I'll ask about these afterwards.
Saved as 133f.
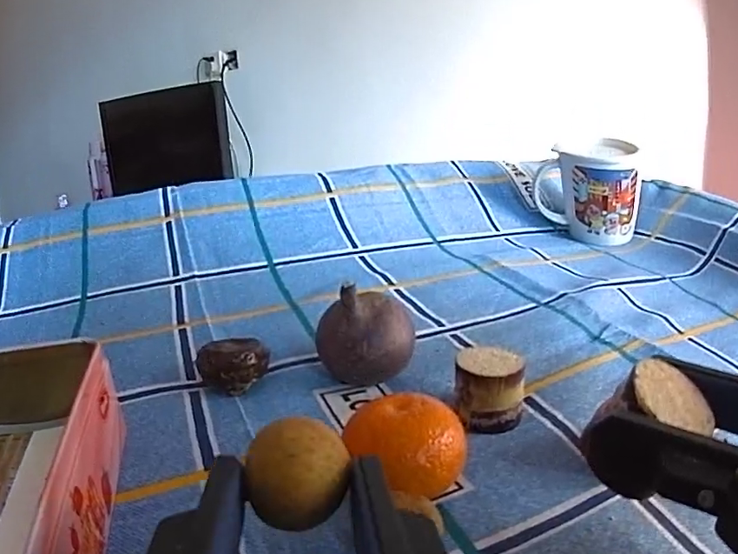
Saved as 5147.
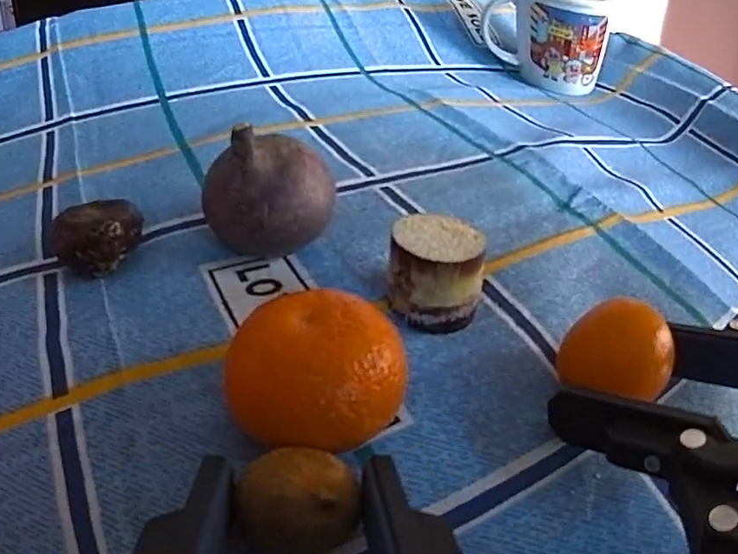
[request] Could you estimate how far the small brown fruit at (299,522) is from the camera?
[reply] 11 centimetres.
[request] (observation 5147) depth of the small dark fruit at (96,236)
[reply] 19 centimetres.
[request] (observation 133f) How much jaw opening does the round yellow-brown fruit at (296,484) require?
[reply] 2 centimetres.
